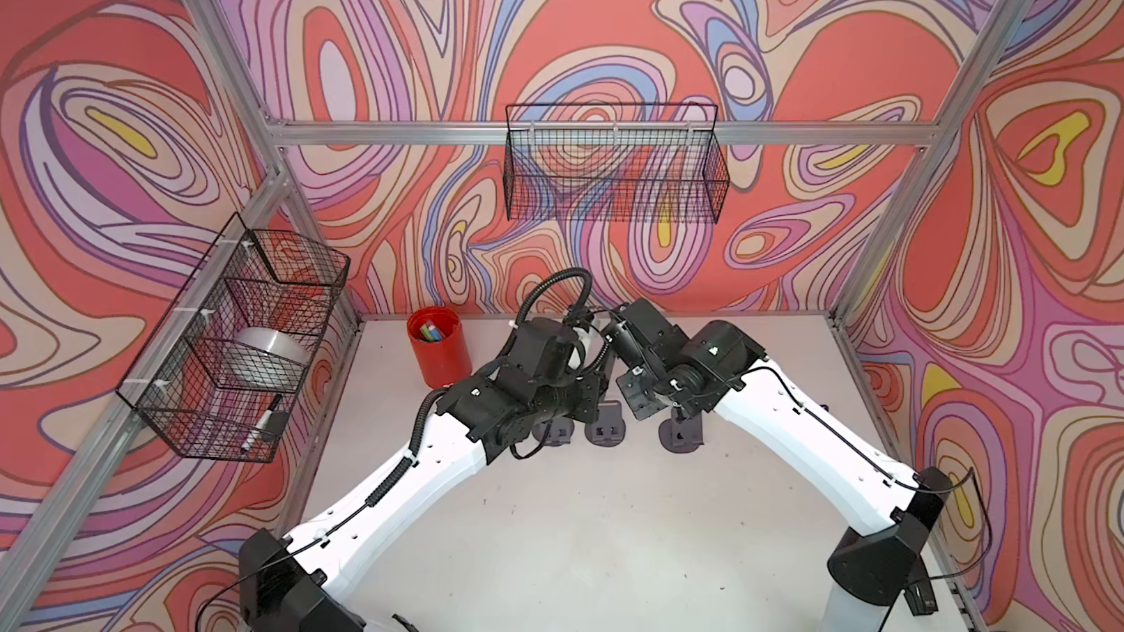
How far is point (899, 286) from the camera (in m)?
1.054
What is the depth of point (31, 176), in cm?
52.7
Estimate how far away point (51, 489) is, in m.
0.540
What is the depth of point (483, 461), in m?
0.517
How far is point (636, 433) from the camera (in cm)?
101.9
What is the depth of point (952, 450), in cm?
89.7
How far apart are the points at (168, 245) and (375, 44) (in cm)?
44.1
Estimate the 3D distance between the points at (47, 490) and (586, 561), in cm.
69.0
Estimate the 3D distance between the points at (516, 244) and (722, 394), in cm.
74.5
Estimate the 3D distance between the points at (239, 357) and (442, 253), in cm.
52.2
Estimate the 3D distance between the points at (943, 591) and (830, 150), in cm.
78.9
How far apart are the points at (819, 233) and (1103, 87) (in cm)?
48.5
